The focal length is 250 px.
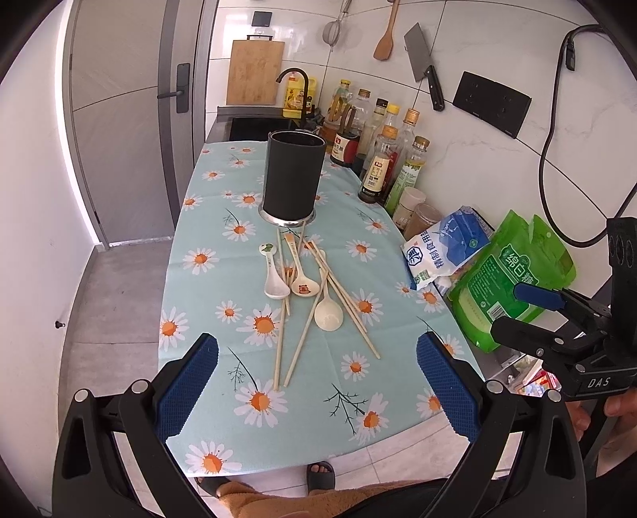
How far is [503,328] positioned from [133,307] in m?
1.62

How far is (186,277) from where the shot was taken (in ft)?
1.13

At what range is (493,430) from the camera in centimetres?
4.6

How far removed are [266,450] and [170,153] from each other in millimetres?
1463

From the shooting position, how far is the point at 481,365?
332 mm

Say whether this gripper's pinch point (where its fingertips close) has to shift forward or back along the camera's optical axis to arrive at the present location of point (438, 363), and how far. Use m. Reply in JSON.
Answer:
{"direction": "back", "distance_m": 0.042}

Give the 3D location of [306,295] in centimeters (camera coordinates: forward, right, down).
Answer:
(36.3, -2.0, 4.2)

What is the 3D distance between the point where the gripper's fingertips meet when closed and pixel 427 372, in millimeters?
61

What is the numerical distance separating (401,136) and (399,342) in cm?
45.2

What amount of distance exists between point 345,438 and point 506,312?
0.31 m

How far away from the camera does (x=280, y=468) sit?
0.656 feet

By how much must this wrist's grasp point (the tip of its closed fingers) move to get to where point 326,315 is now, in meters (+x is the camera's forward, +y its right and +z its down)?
(0.210, 0.009, 0.034)

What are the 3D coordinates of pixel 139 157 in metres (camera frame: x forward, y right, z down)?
(1.033, -1.043, -0.634)

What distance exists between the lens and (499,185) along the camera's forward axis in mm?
337

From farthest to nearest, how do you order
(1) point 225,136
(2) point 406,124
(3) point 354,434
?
(1) point 225,136
(2) point 406,124
(3) point 354,434

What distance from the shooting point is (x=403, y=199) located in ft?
1.64

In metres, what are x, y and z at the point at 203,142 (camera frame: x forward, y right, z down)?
(1.128, -0.646, -0.689)

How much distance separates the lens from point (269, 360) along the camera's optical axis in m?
0.29

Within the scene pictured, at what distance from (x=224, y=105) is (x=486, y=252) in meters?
1.29

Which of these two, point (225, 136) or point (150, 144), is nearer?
point (225, 136)

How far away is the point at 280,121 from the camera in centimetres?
108.7

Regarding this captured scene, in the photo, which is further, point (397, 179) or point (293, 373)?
point (397, 179)

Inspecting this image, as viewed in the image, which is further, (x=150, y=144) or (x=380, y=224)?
(x=150, y=144)

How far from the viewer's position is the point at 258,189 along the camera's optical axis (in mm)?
553

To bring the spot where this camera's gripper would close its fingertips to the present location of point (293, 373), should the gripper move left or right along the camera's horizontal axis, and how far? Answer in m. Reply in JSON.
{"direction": "left", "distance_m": 0.033}

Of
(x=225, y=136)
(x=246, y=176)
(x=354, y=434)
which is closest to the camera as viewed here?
(x=354, y=434)

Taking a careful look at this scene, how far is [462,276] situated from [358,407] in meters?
0.30
